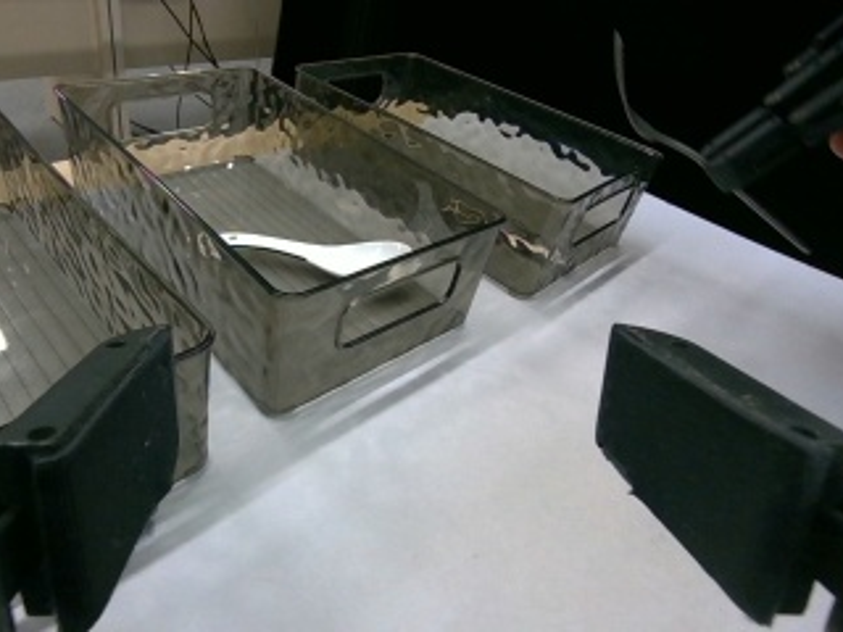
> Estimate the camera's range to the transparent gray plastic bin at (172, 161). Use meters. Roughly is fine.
0.45 metres
